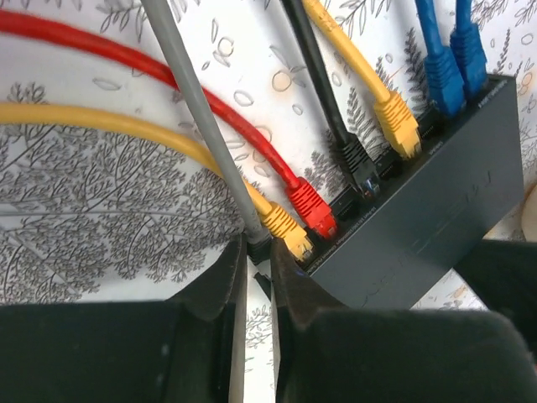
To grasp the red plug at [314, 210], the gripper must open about 1.3 centimeters.
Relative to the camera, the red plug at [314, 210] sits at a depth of 15.0 centimeters.
